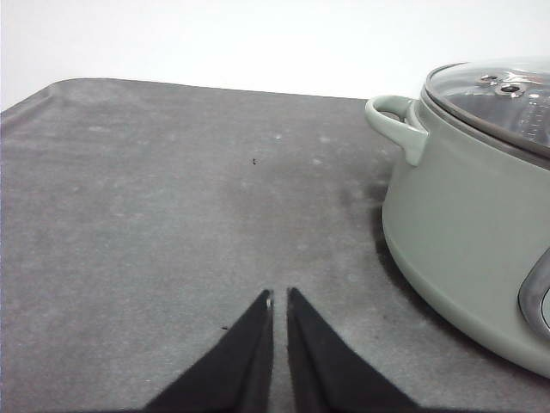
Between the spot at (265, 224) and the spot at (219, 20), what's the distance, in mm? 444 millimeters
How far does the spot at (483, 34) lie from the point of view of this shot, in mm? 675 millimeters
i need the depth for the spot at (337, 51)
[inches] 27.0 inches
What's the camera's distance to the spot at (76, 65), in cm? 68.6 centimeters
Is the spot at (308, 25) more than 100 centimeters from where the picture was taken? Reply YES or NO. NO
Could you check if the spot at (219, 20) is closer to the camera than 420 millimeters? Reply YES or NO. NO
